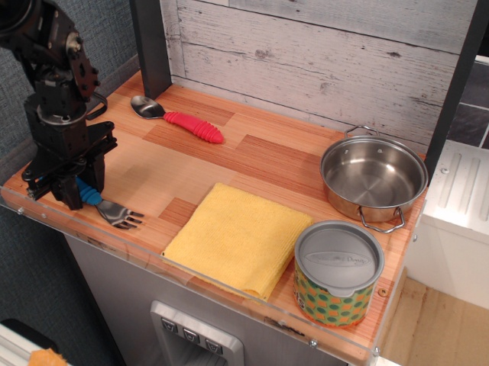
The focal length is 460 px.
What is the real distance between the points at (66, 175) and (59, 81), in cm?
9.5
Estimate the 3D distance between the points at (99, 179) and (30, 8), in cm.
21.6
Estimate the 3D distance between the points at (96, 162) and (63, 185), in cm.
4.0
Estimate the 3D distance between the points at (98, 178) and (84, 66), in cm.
12.9
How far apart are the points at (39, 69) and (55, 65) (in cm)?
4.4
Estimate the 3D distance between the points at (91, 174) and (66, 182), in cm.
4.3
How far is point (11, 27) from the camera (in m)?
0.28
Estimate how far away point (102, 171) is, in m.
0.47
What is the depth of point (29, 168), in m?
0.41
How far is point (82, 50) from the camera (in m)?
0.37
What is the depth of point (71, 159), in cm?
42.6
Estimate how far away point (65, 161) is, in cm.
42.1
